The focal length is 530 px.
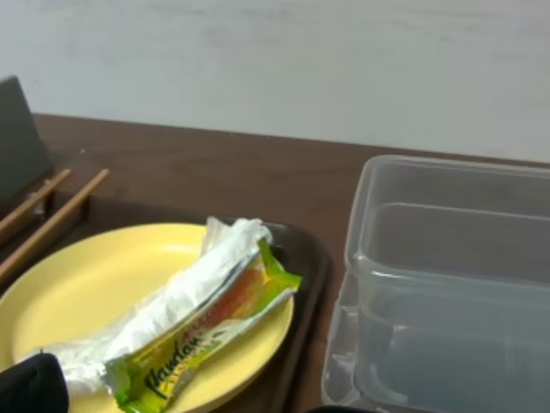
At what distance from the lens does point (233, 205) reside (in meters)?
0.492

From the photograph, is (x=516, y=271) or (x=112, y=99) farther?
(x=112, y=99)

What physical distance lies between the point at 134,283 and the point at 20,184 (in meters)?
0.208

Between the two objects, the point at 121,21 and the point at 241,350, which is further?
the point at 121,21

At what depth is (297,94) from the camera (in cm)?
60.5

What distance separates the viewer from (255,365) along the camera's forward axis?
1.017 ft

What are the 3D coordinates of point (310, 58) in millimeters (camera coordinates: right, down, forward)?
(40, -164, 582)

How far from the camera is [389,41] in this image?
0.552 metres

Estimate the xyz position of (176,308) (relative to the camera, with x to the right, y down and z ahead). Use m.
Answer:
(-0.059, 0.062, 0.321)

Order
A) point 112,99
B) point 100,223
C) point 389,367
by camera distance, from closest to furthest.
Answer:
point 389,367 < point 100,223 < point 112,99

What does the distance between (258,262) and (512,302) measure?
0.591 feet

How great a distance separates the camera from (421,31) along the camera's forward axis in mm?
540

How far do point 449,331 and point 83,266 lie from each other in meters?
0.261

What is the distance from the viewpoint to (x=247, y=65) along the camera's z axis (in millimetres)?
603

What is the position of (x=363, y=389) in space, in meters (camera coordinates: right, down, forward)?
(0.051, 0.105, 0.295)

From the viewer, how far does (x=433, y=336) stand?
328 millimetres

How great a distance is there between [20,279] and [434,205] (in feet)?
0.915

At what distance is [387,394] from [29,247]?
28.5 cm

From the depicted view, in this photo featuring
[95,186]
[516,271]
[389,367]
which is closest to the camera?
[389,367]

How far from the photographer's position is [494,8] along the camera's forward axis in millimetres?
512

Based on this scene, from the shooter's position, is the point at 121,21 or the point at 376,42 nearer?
the point at 376,42

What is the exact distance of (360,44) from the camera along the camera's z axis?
562 mm

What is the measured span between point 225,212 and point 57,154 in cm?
23.2
